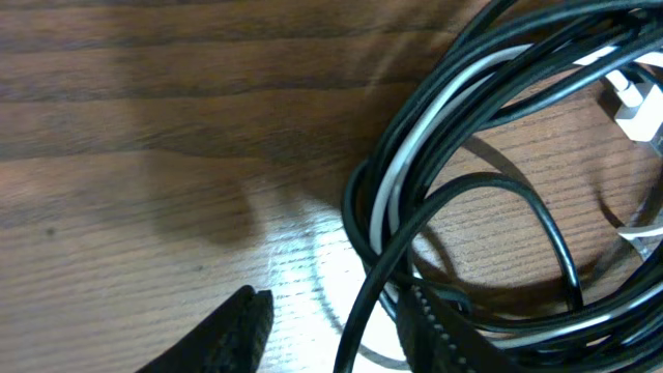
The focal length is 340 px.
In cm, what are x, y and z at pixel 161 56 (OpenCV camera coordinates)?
(-4.8, -3.6, 9.3)

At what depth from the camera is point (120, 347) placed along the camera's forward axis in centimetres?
11.6

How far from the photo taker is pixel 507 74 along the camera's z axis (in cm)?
9.4

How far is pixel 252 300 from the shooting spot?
3.64 inches

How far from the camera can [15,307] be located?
0.351 ft

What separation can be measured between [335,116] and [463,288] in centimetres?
8.1

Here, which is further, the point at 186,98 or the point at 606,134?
the point at 606,134

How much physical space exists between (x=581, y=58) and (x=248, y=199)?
10.6 centimetres

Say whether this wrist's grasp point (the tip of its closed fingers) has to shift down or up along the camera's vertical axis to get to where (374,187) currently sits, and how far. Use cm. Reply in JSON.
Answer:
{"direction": "up", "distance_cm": 3.4}

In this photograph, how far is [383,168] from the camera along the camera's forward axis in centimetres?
10.2

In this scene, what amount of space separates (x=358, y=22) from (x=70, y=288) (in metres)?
0.12

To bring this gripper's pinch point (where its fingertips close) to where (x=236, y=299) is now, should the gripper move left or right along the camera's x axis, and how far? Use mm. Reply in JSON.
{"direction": "left", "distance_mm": 23}

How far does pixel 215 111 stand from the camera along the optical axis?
0.323ft

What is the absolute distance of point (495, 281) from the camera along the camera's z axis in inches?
5.08

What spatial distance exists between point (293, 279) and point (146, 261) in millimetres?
48

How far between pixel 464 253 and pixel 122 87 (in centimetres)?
12.3

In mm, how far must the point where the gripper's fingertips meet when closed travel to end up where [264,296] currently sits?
28

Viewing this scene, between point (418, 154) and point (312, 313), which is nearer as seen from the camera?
point (418, 154)

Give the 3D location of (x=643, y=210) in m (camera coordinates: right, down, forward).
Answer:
(0.120, 0.009, 0.129)

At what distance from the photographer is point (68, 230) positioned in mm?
102

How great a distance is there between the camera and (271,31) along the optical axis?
9.5cm

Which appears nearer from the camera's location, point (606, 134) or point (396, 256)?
point (396, 256)

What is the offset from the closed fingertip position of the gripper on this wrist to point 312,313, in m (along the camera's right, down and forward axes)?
(-0.007, 0.012, 0.027)

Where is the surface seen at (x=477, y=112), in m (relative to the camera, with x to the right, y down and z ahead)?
(0.040, -0.021, 0.094)
